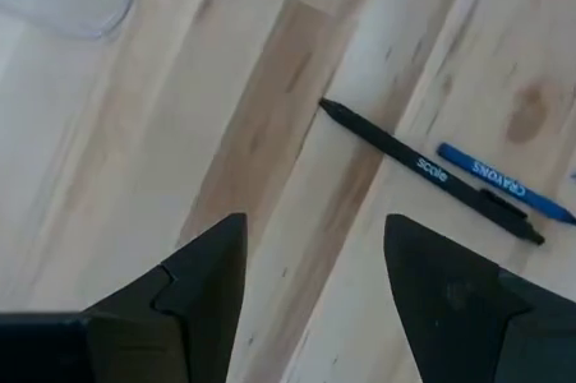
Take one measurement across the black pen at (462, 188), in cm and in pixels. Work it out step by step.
Real size ≈ 14.4 cm
Edge pixels: (321, 102), (544, 239)
Size in pixels = √((544 - 321)² + (239 - 102)²) = 262 px
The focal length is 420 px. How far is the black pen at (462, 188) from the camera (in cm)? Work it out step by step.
Depth = focal length × real size / size in pixels = 420 × 14.4 / 262 = 23.1 cm
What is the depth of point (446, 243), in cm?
8.6
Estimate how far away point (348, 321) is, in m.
0.233
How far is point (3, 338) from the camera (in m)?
0.034
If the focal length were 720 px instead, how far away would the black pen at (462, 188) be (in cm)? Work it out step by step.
Depth = focal length × real size / size in pixels = 720 × 14.4 / 262 = 39.6 cm
